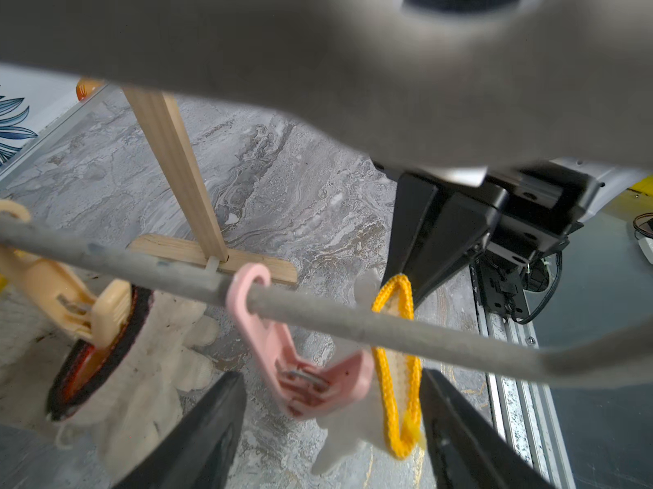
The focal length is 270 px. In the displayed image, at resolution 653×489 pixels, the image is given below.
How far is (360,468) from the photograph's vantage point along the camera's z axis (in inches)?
11.92

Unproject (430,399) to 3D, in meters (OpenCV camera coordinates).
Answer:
(0.034, 0.046, 0.089)

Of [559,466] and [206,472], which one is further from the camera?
[559,466]

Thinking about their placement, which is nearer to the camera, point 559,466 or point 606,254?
point 559,466

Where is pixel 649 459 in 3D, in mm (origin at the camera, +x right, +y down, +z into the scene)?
(414, 257, 350)

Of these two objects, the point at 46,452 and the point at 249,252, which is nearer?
the point at 46,452

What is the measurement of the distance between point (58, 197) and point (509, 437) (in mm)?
676

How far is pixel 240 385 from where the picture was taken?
9.8cm

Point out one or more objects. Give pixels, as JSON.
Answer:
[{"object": "grey hanger bar", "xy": [330, 313]}, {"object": "pink clip", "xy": [317, 381]}, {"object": "yellow cuff", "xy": [397, 381]}]

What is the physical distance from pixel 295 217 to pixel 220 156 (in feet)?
0.582

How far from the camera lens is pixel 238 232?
0.419 meters

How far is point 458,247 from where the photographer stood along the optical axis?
149 millimetres

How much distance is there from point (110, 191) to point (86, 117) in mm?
177

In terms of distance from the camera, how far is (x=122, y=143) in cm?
46.6

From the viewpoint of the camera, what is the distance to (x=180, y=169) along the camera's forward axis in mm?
232

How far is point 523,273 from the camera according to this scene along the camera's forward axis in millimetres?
453

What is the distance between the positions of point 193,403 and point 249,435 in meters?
0.068

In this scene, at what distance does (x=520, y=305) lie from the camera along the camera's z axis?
1.393 ft
